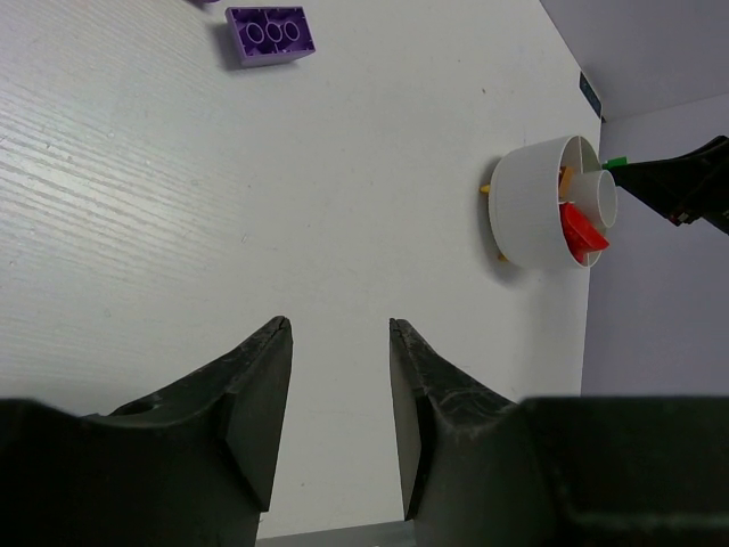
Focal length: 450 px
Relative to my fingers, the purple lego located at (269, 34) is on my left.
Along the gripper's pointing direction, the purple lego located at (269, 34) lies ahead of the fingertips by 0.25 meters.
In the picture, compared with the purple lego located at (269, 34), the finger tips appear lower.
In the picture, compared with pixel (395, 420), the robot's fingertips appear higher.
